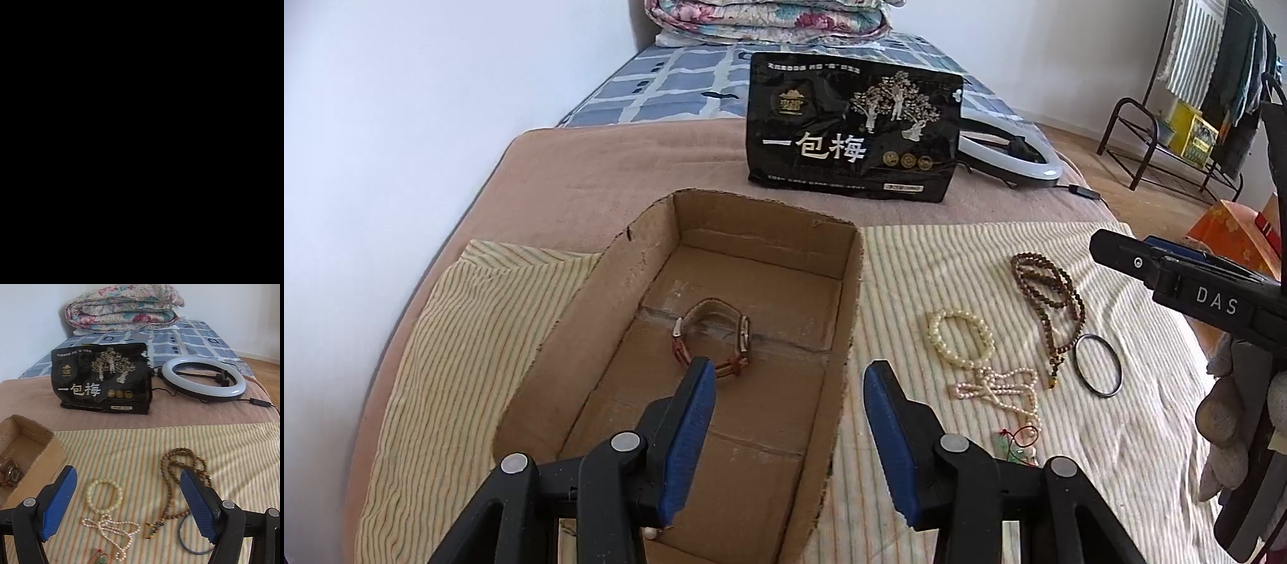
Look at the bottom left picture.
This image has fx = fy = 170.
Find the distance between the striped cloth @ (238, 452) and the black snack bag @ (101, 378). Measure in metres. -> 0.314
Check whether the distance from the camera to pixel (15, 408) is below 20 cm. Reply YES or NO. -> NO.
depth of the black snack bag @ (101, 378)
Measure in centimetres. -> 35.9
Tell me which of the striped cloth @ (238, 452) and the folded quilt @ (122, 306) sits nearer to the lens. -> striped cloth
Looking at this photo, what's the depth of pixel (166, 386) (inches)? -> 18.0
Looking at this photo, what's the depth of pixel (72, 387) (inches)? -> 14.8
